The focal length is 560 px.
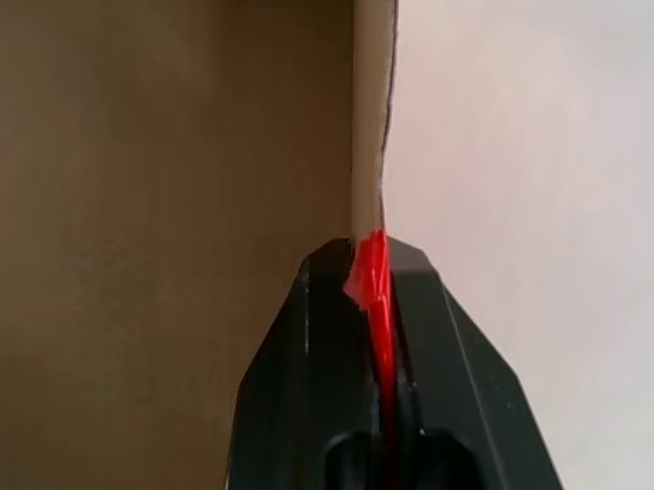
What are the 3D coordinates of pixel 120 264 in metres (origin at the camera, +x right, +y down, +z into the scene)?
(-0.047, 0.004, 0.126)

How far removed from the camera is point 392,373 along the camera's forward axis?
6.3 centimetres

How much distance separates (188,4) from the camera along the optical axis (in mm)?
128

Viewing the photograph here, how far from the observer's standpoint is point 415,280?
0.07 metres

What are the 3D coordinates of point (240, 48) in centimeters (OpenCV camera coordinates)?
(-2.0, -4.6, 12.7)

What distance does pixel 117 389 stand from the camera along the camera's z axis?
12.3cm

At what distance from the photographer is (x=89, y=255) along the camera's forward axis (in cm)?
12.7

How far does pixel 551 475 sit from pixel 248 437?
0.102 ft

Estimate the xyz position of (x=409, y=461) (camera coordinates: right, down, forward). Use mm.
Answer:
(9, 23, 59)

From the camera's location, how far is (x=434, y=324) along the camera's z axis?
0.07 m

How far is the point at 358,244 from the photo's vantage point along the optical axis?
0.249 feet

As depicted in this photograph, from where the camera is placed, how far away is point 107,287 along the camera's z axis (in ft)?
0.41

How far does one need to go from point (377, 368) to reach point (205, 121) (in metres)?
0.08

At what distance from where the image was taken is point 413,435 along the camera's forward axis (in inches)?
2.28
